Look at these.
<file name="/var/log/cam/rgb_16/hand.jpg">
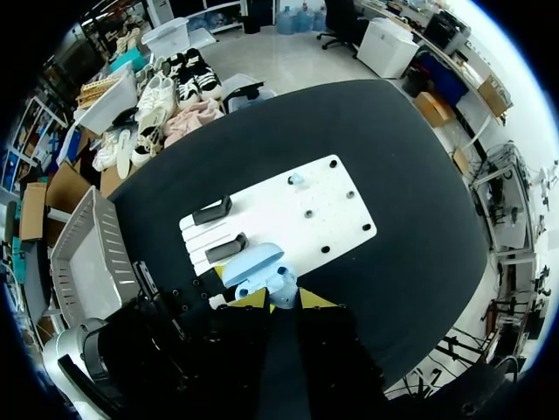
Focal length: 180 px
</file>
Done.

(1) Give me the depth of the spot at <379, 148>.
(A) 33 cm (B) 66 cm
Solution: A
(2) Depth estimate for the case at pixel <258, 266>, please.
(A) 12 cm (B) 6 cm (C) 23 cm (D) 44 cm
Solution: A
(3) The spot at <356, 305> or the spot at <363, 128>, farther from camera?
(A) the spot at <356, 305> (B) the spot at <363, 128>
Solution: B
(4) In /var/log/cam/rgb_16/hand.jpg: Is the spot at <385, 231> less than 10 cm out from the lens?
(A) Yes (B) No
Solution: B
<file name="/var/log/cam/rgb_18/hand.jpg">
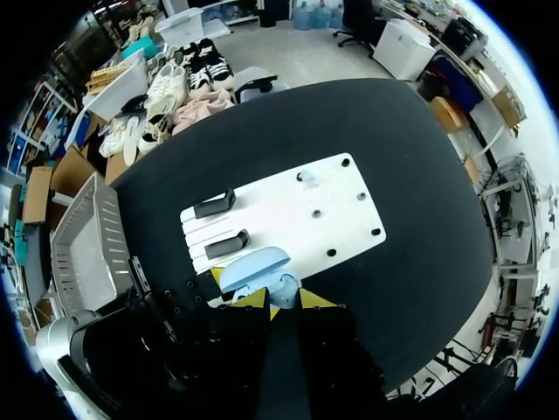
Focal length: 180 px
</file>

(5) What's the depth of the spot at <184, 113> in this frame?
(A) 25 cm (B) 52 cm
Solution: B
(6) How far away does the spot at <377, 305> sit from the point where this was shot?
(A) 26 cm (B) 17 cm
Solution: A
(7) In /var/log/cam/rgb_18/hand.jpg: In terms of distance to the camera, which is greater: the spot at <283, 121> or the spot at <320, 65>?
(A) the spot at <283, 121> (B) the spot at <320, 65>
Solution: B
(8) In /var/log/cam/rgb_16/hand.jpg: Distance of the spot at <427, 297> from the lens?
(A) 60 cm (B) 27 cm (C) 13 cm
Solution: B
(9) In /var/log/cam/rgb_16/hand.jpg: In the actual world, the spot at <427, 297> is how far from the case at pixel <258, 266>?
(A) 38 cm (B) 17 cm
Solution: A
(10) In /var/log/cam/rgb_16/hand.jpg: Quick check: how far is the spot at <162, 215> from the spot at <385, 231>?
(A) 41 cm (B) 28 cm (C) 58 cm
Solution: A
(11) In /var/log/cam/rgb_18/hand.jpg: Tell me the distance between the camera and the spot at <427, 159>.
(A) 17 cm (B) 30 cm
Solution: B
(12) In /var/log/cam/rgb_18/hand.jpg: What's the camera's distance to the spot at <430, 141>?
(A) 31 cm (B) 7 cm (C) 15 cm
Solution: A
